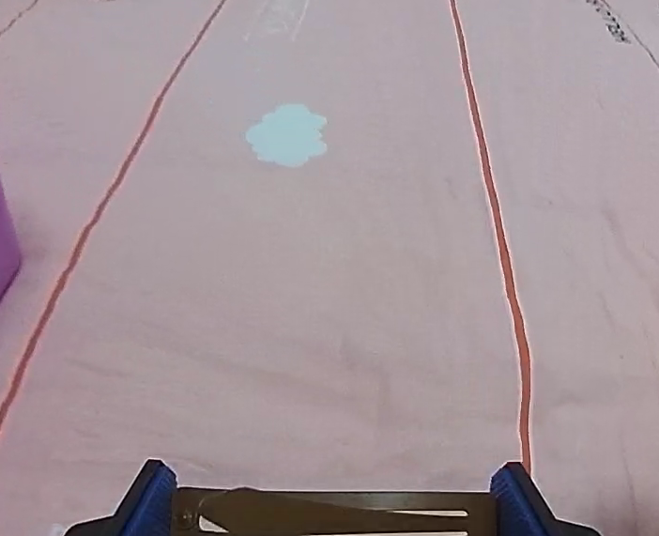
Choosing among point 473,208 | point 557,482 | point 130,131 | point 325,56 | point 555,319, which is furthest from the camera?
point 325,56

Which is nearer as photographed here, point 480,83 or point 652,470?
point 652,470

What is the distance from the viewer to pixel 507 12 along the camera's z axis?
0.619m

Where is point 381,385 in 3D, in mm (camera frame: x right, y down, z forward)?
(25, 56, 270)

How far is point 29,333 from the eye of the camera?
27.5 cm

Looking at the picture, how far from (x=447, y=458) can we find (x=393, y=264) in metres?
0.120

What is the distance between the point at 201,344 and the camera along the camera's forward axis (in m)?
0.279

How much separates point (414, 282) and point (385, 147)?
0.127 metres

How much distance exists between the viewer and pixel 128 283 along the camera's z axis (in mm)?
303

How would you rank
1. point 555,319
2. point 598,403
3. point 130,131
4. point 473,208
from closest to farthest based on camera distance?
1. point 598,403
2. point 555,319
3. point 473,208
4. point 130,131

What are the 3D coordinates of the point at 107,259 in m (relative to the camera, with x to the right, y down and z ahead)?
(-0.127, -0.007, 0.314)

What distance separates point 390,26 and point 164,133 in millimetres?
279

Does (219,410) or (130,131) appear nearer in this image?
(219,410)

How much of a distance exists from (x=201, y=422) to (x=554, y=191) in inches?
11.34

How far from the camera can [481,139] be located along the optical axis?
0.423 meters

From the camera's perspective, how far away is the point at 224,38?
514 millimetres

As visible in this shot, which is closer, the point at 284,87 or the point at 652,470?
the point at 652,470

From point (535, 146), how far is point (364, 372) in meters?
0.254

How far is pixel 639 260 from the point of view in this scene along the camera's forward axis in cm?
34.6

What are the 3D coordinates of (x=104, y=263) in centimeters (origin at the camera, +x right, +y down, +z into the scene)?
(-12.8, -0.4, 31.2)

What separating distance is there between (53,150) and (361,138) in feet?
0.745

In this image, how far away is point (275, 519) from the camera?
102 mm

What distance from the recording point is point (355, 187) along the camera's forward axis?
37.0 centimetres
